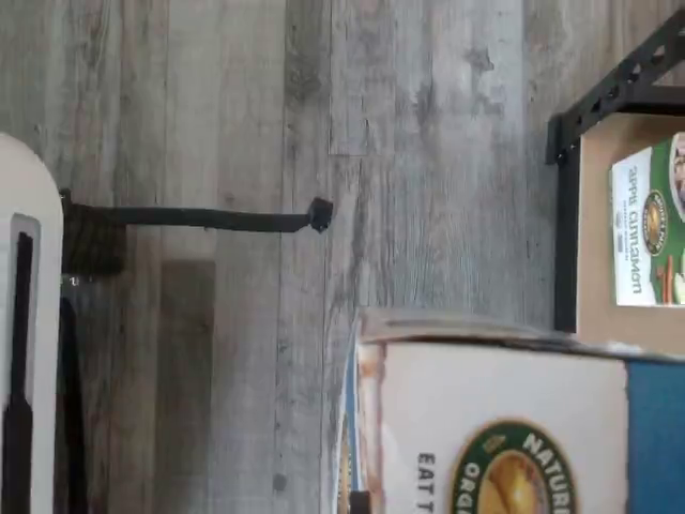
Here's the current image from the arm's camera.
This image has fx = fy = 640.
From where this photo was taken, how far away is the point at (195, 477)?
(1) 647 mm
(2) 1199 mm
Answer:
1
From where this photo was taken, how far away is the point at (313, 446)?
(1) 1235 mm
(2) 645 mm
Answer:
2
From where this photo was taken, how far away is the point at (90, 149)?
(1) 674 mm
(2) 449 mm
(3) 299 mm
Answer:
1
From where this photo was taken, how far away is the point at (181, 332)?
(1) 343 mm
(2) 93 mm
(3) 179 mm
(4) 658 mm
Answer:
4
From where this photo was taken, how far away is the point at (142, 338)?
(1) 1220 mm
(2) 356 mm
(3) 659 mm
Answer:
3
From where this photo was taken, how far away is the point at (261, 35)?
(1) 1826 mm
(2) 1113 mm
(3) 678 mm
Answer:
3
